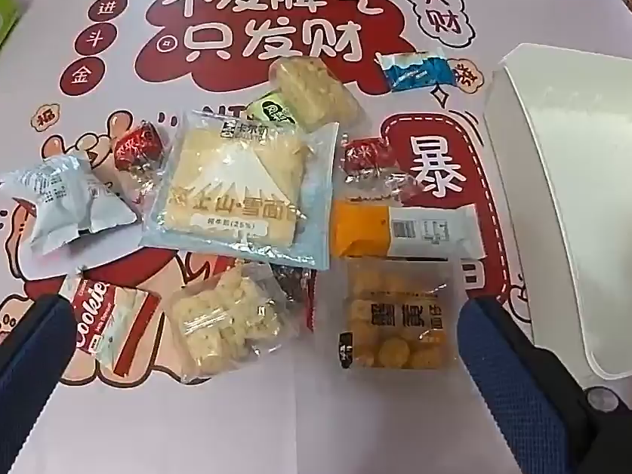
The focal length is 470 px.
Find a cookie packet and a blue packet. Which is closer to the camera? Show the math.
Cookie packet: at (229, 318), depth ~ 30.3 cm
Blue packet: at (409, 70), depth ~ 45.8 cm
Comparison: 30.3 < 45.8
Answer: cookie packet
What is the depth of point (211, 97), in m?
0.47
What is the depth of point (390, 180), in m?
0.37
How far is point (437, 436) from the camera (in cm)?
27.6
